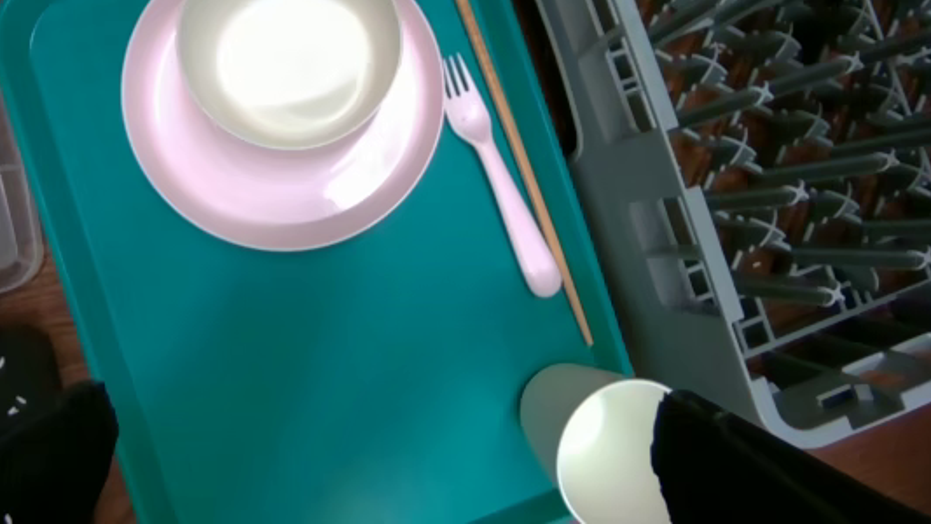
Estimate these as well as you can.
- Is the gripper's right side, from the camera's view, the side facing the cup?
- yes
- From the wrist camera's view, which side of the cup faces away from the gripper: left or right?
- right
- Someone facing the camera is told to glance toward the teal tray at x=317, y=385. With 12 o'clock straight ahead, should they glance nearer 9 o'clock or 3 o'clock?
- 3 o'clock
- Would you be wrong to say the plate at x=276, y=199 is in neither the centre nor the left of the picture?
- yes
